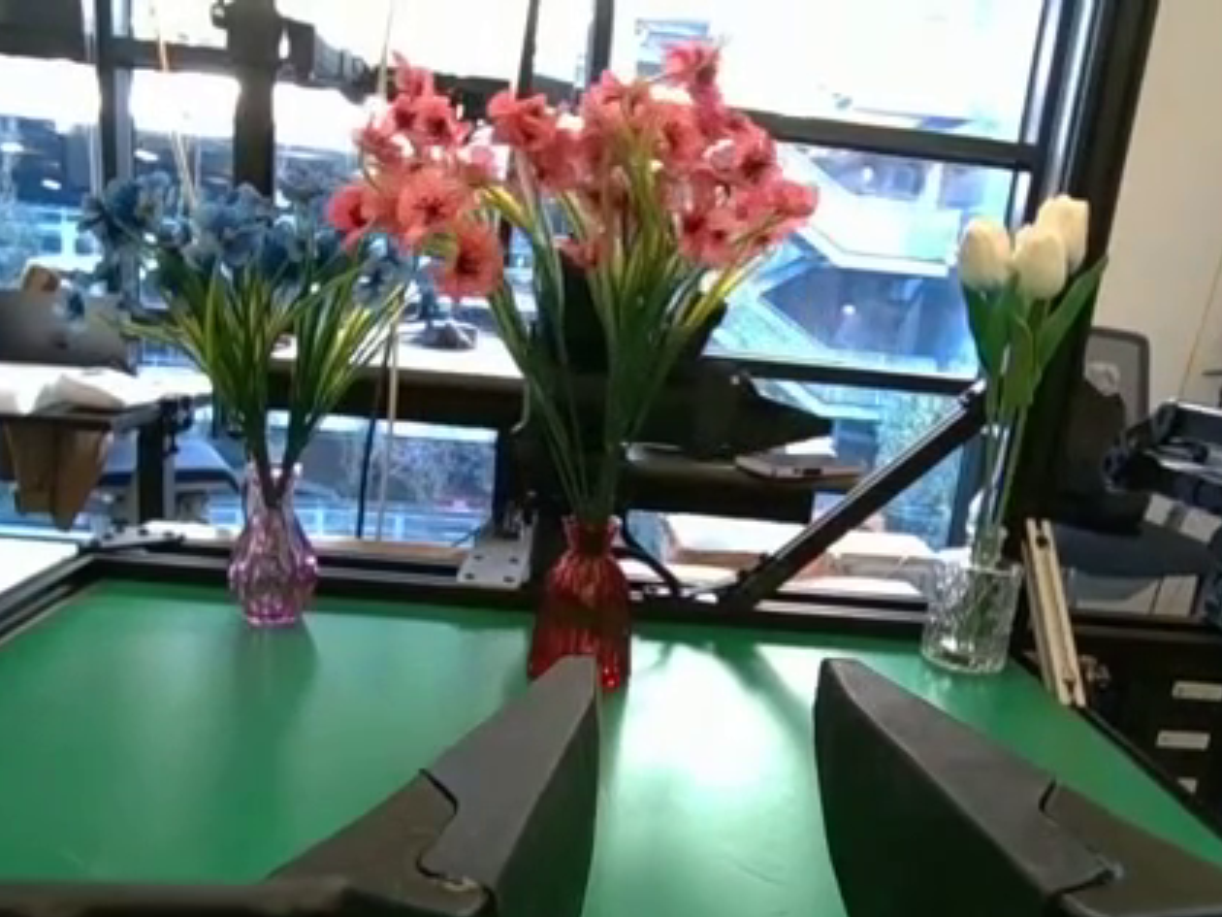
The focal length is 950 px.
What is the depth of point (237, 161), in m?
1.07
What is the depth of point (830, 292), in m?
3.55
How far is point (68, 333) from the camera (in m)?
2.12
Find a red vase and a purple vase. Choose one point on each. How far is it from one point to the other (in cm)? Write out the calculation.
Red vase: pixel (583, 615), depth: about 60.1 cm
Purple vase: pixel (274, 554), depth: about 65.9 cm
Difference across the image: about 22.2 cm
Depth difference = 65.9 - 60.1 = 5.8 cm
Distance = sqrt(difference across the image^2 + depth difference^2) = sqrt(22.2^2 + 5.8^2) = 22.9 cm
